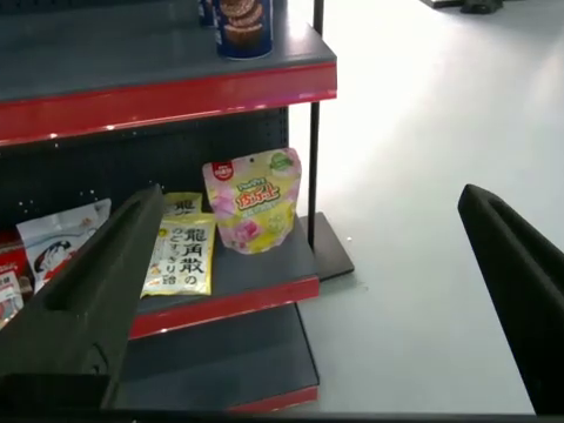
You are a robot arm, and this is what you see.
Which is closest to the camera between point (200, 333) and point (374, 42)?
Point (200, 333)

Straight-line distance, point (391, 115) to point (80, 196) in cm?
Around 153 centimeters

Guess how far point (529, 53) is from the lens. [cm]
Around 242 centimeters

Depth estimate for point (239, 195), please. [cm]
Around 67 centimeters

Estimate the distance between the camera and point (80, 196). [cm]
Around 83 centimeters

